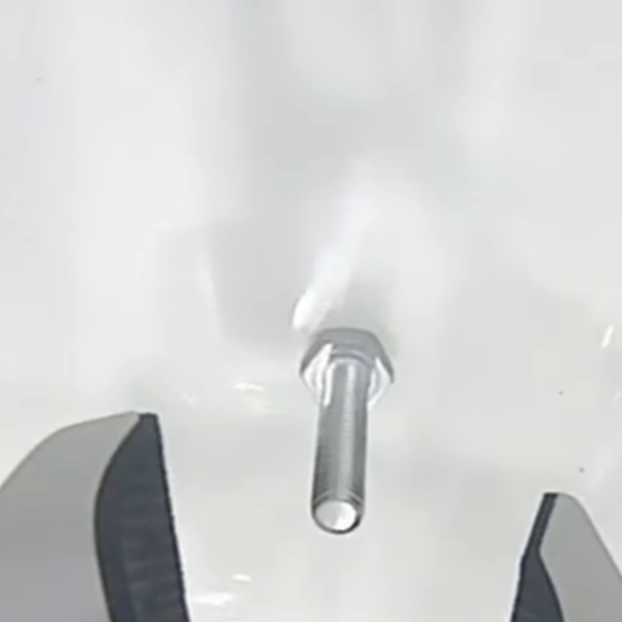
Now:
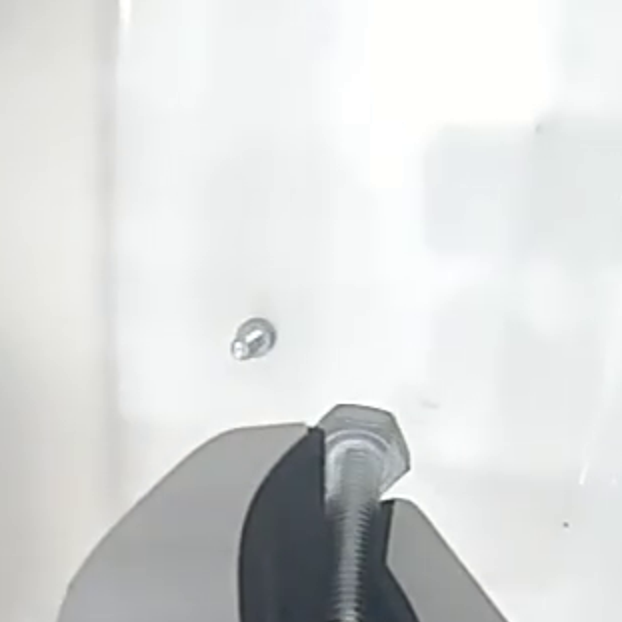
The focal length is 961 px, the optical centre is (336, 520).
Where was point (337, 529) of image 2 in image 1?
moved
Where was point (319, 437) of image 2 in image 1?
moved
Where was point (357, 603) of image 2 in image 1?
moved
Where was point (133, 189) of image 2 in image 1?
out of view
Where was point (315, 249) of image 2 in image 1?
out of view
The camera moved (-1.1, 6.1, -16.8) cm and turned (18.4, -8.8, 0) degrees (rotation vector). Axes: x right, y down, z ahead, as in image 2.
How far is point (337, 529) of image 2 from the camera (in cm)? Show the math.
Same point in image 1: it moved, so can't triangulate
Depth by eye ≈ 13.2 cm
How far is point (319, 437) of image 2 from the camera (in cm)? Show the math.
Same point in image 1: it moved, so can't triangulate
Depth by eye ≈ 13.2 cm
